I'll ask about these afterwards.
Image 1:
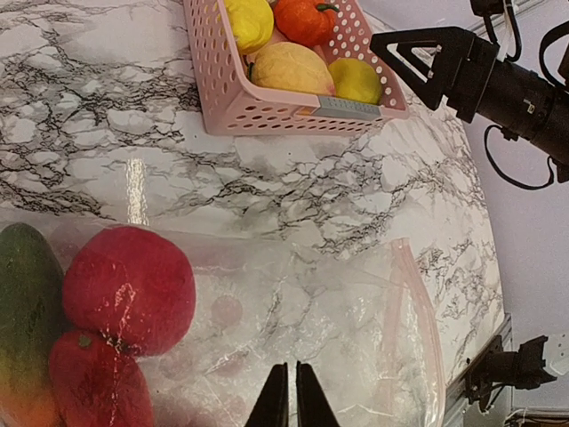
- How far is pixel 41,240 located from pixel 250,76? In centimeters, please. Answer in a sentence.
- The vector from pixel 41,240 to pixel 250,76 has a length of 19.9 centimetres.
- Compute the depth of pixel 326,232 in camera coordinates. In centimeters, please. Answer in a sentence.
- Measured from the camera, pixel 326,232 is 29.8 centimetres away.
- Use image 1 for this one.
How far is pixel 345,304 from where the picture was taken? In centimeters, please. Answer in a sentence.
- In camera coordinates, pixel 345,304 has a depth of 29.2 centimetres.
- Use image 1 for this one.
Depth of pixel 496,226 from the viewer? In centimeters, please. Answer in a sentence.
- Pixel 496,226 sits 62.4 centimetres from the camera.
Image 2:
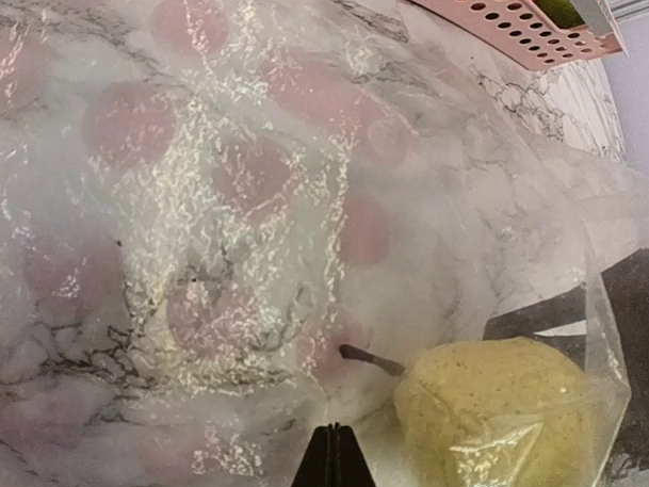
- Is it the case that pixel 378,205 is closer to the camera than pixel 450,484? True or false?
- false
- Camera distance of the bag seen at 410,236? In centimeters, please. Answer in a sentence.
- In camera coordinates, the bag seen at 410,236 has a depth of 13.7 centimetres.
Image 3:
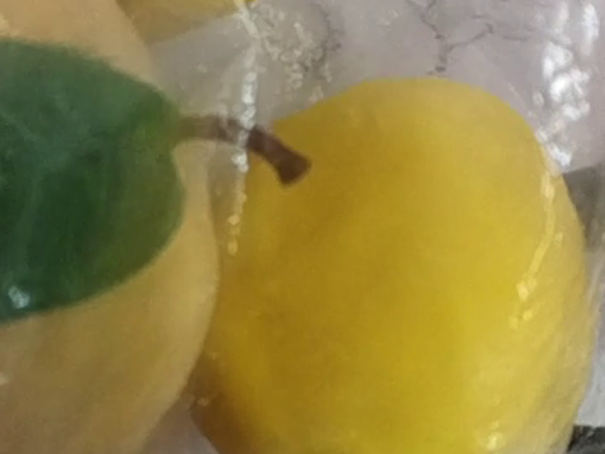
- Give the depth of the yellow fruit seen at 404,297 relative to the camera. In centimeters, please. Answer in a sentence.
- The camera is separated from the yellow fruit seen at 404,297 by 7.3 centimetres.
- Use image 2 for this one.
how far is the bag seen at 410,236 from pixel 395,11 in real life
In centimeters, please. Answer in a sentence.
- The distance separating pixel 395,11 and the bag seen at 410,236 is roughly 11.2 centimetres.
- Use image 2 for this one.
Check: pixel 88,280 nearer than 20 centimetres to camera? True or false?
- true
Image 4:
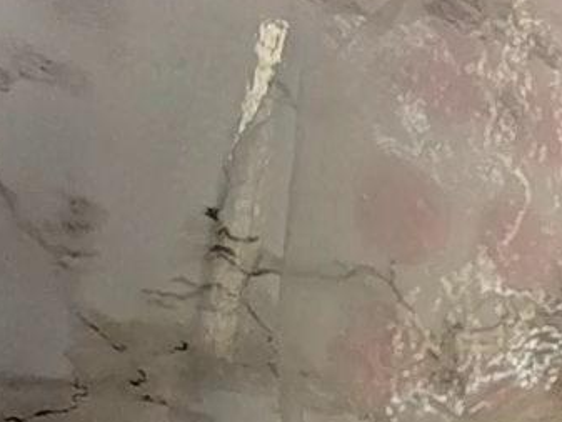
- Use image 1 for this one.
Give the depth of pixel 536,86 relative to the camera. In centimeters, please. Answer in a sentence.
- Pixel 536,86 lies at roughly 16.4 centimetres from the camera.
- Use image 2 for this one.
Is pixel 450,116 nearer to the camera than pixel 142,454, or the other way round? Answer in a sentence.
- Weighing pixel 142,454 against pixel 450,116 for camera distance, the nearer is pixel 142,454.
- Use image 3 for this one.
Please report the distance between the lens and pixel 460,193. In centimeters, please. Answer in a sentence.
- The camera sees pixel 460,193 at a depth of 7.7 centimetres.
